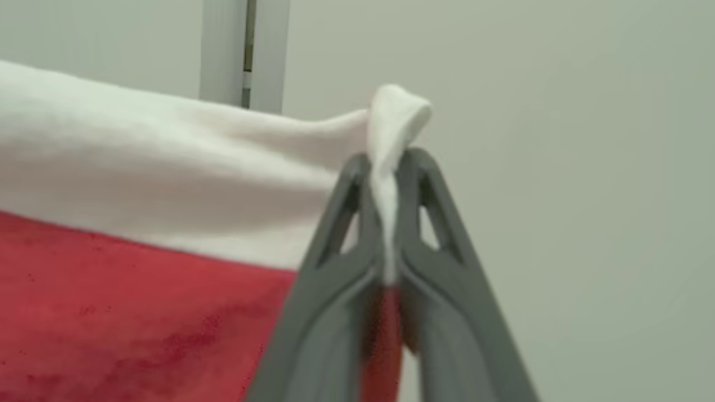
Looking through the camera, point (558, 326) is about 57.1 cm away.
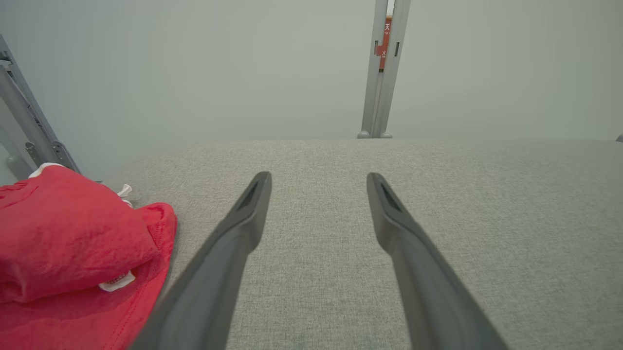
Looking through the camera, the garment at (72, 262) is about 14.8 cm away.
